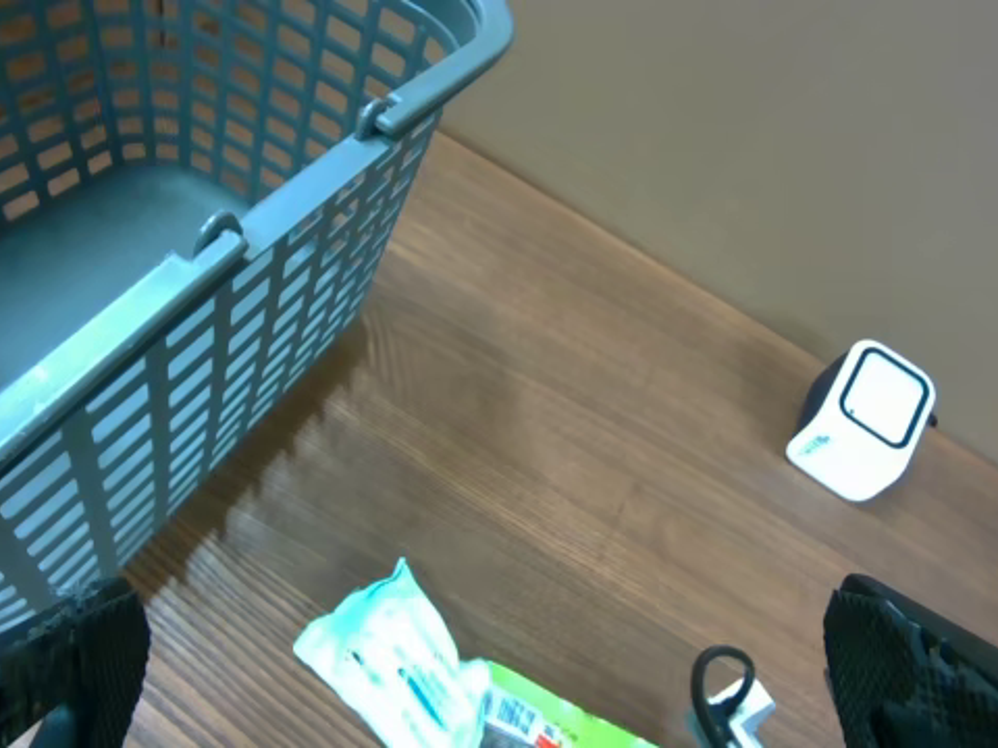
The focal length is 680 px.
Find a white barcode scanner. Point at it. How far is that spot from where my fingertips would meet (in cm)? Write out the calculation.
Where the fingertips would meet: at (486, 613), depth: about 9.5 cm
White barcode scanner: at (870, 406), depth: about 60.5 cm
Forward = object depth - fingertip depth = 60.5 - 9.5 = 51.0 cm
Right of the fingertips: about 34.1 cm
Down from the fingertips: about -0.6 cm
Distance = sqrt(forward^2 + right^2 + down^2) = sqrt(51.0^2 + 34.1^2 + (-0.6)^2) = 61.4 cm
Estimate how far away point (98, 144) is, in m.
0.501
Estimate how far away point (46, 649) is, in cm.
7.5
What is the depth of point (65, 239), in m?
0.502
